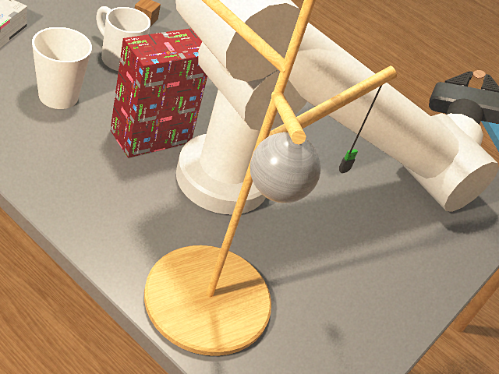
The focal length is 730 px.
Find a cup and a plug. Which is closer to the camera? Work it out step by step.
Cup: at (60, 74), depth ≈ 100.0 cm
Plug: at (348, 161), depth ≈ 80.8 cm
Compare the depths: 80.8 < 100.0
Closer to the camera: plug
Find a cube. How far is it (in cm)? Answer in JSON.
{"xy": [149, 9], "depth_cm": 123.0}
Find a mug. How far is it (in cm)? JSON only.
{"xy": [116, 35], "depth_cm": 110.4}
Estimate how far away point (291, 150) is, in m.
0.56
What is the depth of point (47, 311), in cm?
164.0
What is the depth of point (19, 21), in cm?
113.9
